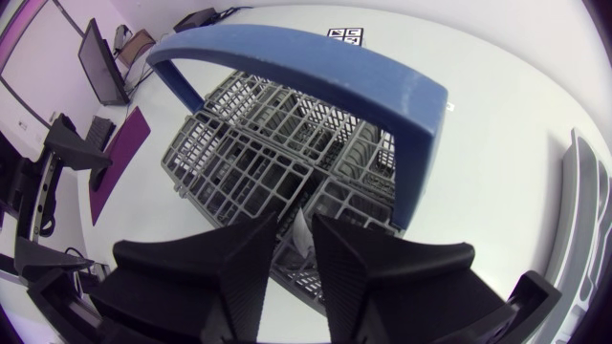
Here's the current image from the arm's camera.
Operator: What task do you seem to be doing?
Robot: You seem to be putting a slim pale object into a grey basket or taking it out.
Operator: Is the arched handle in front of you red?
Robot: No, the arched handle is blue.
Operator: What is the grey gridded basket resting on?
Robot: The grey gridded basket is on a white table.
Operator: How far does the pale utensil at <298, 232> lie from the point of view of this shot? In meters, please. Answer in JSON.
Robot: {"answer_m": 0.120}
